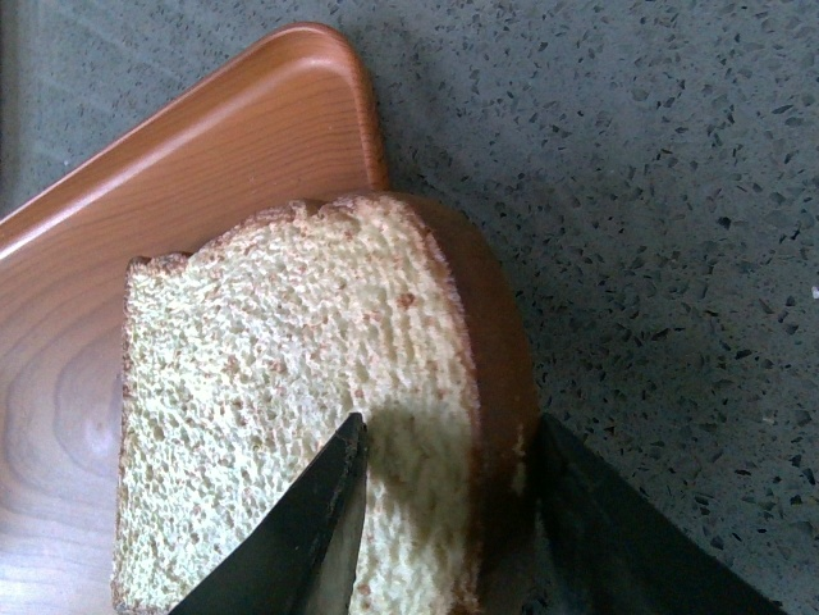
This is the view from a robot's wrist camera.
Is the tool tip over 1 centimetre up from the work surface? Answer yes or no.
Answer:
yes
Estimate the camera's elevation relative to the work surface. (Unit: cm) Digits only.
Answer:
11.9
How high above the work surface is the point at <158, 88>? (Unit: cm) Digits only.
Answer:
0.0
